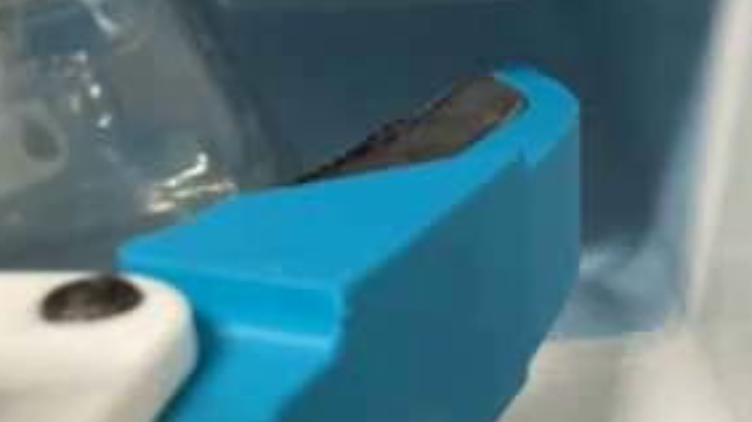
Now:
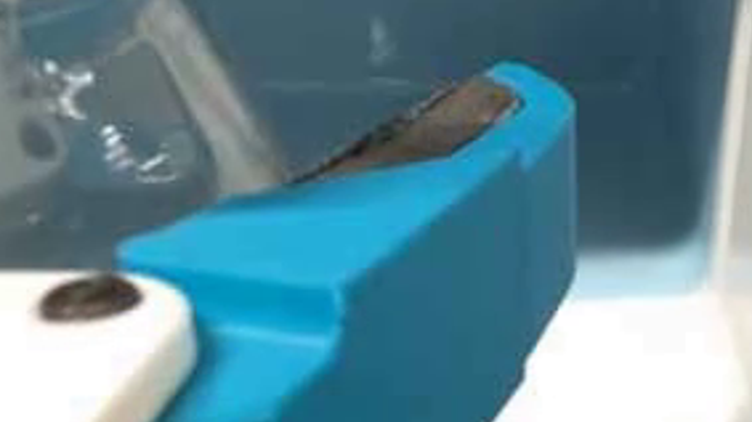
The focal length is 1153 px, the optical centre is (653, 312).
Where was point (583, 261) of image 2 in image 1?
hidden
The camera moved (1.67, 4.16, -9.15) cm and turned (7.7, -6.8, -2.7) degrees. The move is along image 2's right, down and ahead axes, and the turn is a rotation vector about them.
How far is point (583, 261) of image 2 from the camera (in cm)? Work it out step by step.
Match in image 1: hidden, so can't triangulate
Depth by eye ≈ 33.8 cm
